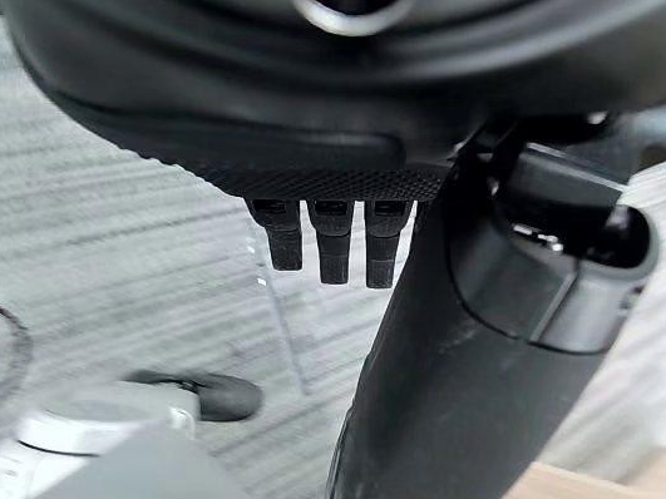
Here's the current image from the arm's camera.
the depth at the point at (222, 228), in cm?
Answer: about 65.2 cm
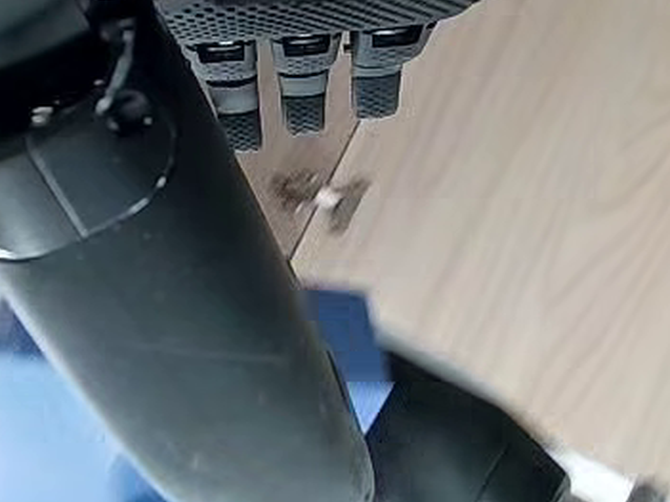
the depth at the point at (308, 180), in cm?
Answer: about 57.0 cm
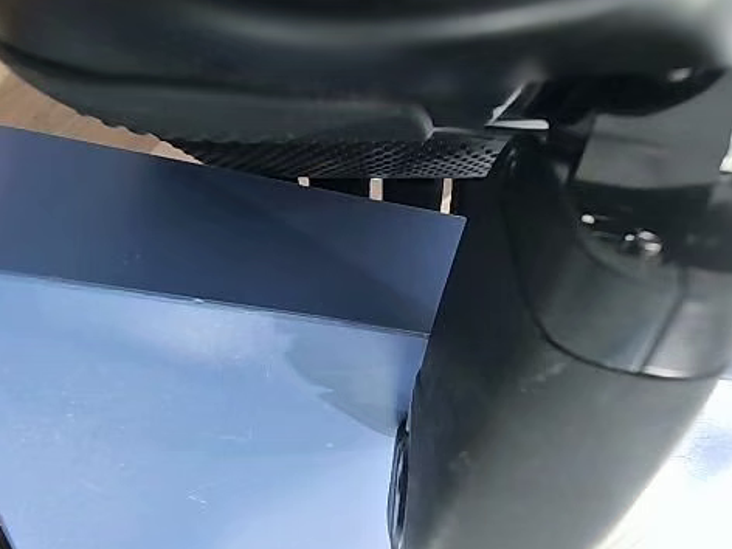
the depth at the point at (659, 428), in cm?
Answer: about 6.5 cm
